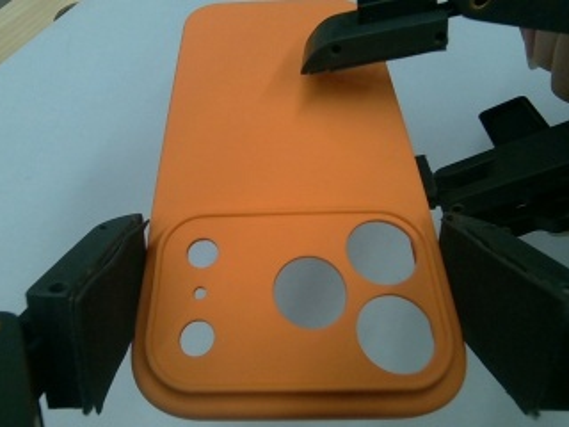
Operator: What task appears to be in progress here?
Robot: Black grippers appear to be grasping or handling a phone case.
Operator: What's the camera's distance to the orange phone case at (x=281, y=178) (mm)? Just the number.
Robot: 105
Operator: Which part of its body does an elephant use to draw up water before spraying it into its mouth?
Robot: An elephant uses its trunk to draw up water.
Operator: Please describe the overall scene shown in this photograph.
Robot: An orange phone case with several round cutouts lies on a pale, plain surface. Black gripper jaws flank it on the left and right, and further black mechanical parts reach in from the upper right. Part of a person's hand is visible at the right edge.
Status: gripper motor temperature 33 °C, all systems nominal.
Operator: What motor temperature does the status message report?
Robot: 33 °C
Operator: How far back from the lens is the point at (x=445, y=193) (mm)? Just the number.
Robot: 150
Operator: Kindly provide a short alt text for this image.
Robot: An orange phone case with round camera cutouts is positioned between black gripper jaws.
